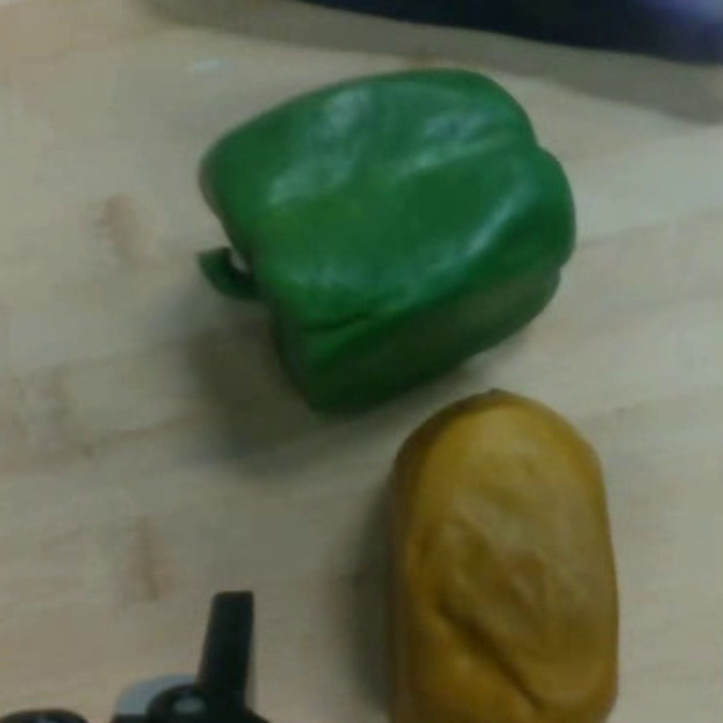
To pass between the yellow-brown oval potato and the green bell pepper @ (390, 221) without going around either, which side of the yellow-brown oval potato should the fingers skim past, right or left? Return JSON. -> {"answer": "left"}
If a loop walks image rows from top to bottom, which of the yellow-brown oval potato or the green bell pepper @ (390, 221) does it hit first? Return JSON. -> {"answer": "the green bell pepper"}
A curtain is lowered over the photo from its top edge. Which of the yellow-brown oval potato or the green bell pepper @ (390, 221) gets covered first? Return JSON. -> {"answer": "the green bell pepper"}
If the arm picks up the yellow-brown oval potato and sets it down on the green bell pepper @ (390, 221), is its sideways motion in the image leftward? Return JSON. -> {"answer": "yes"}
